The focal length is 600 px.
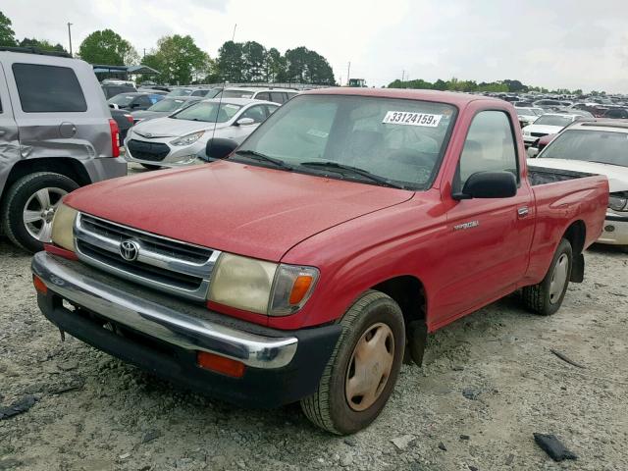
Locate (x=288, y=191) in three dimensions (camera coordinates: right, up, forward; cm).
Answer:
(-14, 24, 326)

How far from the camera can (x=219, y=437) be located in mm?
2980

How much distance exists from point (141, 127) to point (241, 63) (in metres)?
2.48

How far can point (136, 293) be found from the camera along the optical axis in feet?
9.09

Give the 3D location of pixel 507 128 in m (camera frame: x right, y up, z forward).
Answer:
(1.37, 0.76, 4.26)

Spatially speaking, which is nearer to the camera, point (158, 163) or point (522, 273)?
point (522, 273)

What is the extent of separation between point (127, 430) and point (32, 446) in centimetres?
42

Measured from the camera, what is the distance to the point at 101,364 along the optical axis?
3.64 metres

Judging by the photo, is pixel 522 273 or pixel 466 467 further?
pixel 522 273

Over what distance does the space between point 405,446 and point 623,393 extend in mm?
1676

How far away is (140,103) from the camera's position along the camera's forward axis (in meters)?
21.1

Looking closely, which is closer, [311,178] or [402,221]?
[402,221]

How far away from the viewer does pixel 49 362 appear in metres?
3.63

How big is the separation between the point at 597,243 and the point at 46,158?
6732 millimetres

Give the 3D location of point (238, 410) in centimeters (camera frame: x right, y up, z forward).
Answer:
(-40, -94, 323)

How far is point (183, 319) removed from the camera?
2559 mm

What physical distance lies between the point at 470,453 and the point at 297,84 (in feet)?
82.6

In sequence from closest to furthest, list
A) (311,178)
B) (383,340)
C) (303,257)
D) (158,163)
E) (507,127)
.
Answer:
(303,257) < (383,340) < (311,178) < (507,127) < (158,163)

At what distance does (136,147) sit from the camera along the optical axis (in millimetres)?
10562

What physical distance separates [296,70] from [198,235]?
32.2 m

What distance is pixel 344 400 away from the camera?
287 centimetres

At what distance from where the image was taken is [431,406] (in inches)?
136

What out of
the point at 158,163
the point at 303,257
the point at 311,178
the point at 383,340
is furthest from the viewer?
the point at 158,163
